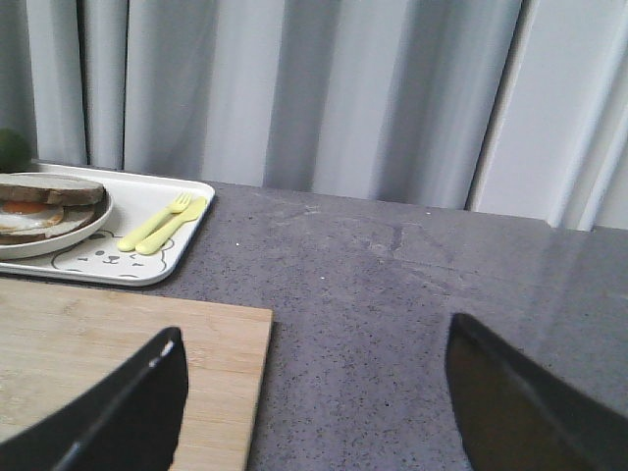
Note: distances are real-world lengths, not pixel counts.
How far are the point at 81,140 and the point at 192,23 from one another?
0.250 metres

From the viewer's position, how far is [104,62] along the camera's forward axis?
0.693 metres

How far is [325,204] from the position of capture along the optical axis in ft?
2.397

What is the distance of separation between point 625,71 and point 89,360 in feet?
2.360

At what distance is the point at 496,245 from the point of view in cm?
66.6

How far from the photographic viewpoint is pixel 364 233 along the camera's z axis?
2.163 feet

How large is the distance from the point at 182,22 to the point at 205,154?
200mm

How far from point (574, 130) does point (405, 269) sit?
0.345 meters

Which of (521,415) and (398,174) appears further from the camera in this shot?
(398,174)

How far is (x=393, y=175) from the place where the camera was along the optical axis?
766 millimetres

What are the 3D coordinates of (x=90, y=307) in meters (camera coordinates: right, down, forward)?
(-0.192, 0.073, 0.425)

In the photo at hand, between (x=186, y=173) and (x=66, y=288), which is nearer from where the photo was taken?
(x=66, y=288)

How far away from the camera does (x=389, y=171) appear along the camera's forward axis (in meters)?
0.761

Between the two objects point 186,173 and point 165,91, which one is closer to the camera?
point 165,91

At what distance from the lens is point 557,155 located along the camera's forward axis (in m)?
0.717

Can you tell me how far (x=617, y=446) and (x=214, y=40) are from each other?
74.2cm

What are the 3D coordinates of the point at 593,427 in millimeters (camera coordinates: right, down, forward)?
(40, 29, 69)

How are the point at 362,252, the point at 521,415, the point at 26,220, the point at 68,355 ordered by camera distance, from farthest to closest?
1. the point at 362,252
2. the point at 26,220
3. the point at 68,355
4. the point at 521,415

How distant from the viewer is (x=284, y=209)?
69.9cm

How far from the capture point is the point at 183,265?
533 millimetres

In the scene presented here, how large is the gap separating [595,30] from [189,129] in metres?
0.594

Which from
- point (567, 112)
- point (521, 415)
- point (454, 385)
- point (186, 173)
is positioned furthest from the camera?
point (186, 173)

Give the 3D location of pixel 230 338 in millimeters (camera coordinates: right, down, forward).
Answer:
(-68, 96, 409)
